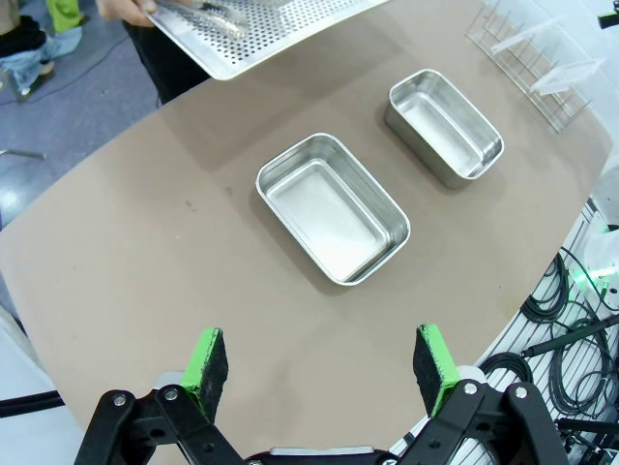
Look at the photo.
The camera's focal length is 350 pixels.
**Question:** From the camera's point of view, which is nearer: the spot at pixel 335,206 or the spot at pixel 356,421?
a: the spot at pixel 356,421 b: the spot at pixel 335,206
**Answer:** a: the spot at pixel 356,421

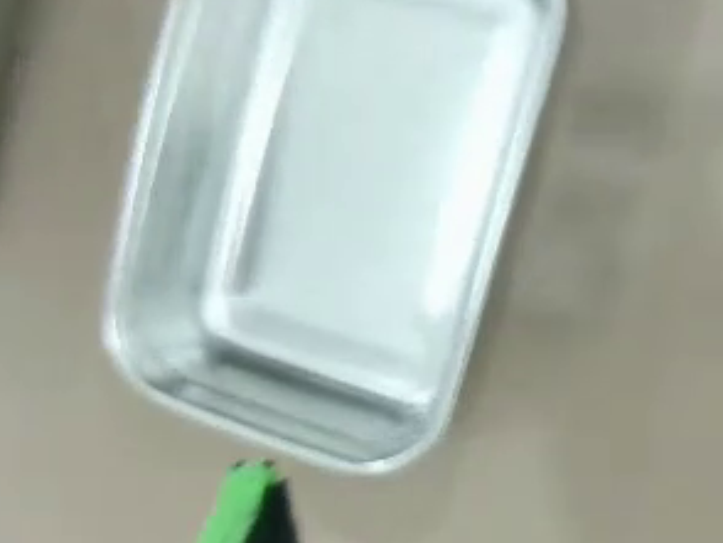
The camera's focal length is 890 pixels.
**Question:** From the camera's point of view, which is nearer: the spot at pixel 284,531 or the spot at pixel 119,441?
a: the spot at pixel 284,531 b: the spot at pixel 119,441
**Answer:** a: the spot at pixel 284,531

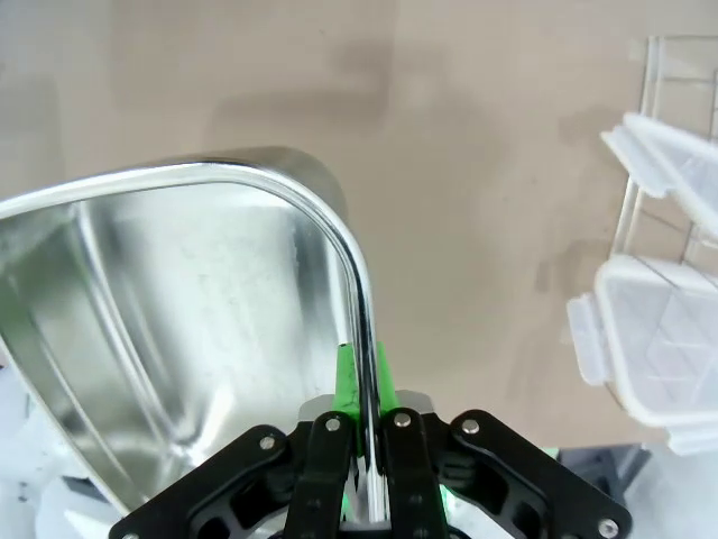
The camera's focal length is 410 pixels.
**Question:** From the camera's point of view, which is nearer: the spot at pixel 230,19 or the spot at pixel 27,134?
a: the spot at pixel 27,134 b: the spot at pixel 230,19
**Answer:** b: the spot at pixel 230,19

